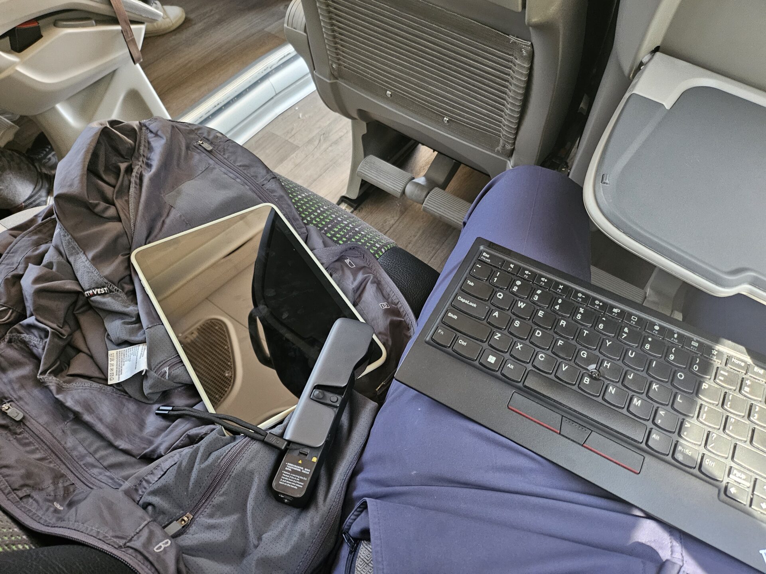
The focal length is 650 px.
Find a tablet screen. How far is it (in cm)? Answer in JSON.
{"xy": [245, 308], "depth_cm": 60.0}
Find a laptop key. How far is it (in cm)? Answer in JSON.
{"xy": [585, 406], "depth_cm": 42.5}
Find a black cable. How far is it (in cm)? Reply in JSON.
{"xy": [227, 425], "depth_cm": 51.0}
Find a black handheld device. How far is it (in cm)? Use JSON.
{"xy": [320, 410], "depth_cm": 49.7}
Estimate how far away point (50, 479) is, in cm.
47.8
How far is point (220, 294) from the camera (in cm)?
60.5
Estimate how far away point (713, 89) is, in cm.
46.0
